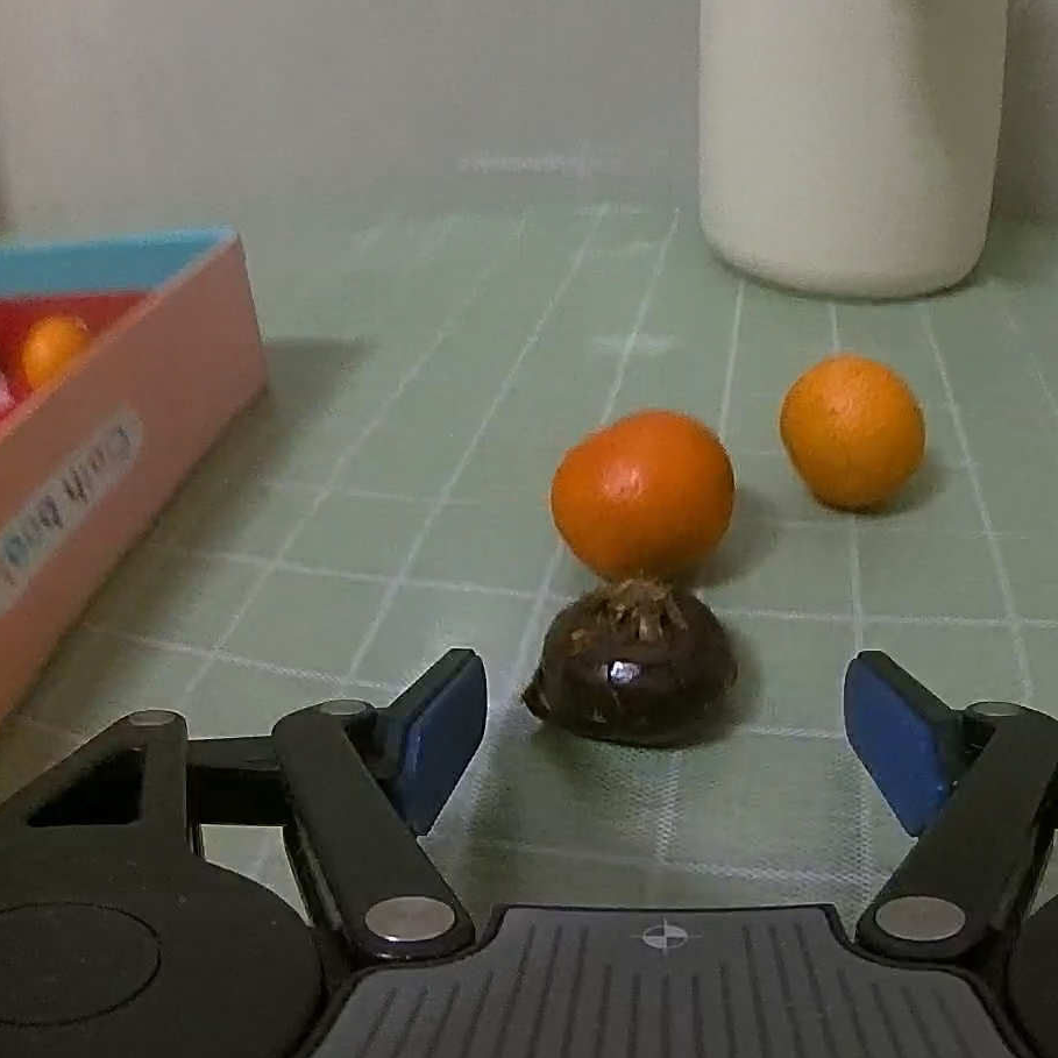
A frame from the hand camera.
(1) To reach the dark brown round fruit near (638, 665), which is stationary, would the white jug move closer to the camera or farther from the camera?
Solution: closer
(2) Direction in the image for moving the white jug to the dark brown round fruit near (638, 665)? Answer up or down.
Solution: down
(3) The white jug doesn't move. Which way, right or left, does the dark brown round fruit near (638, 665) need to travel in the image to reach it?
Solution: right
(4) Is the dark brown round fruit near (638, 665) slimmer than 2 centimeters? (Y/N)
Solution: N
